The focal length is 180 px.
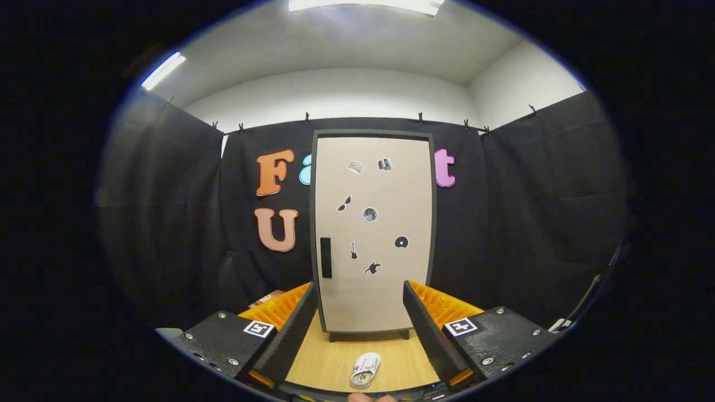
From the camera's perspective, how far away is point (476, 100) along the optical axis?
4.708 ft

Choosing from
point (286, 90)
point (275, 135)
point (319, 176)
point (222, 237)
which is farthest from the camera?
point (286, 90)

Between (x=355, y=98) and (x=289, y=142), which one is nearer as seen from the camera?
(x=289, y=142)

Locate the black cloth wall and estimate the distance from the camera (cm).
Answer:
(514, 223), 91.1 cm

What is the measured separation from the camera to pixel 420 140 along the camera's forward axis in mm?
535

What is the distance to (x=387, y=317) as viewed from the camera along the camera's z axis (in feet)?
1.78

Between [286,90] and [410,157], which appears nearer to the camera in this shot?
[410,157]

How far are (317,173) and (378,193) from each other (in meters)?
0.19

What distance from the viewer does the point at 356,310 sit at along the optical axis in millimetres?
535

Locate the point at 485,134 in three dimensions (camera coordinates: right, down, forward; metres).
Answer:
(0.996, -0.689, 1.119)

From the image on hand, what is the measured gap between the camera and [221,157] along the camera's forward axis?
102.0 cm

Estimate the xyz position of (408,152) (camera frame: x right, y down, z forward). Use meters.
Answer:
(0.142, -0.197, 0.531)

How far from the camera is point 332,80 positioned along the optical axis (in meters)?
1.34

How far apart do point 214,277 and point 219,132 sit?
1.22 m

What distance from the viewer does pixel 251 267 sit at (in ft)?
3.43

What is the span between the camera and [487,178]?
43.33 inches

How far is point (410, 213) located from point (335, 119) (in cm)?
98.8

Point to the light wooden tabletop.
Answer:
[335,357]

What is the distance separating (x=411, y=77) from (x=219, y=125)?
6.773 feet

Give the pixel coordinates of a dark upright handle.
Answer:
(325, 257)
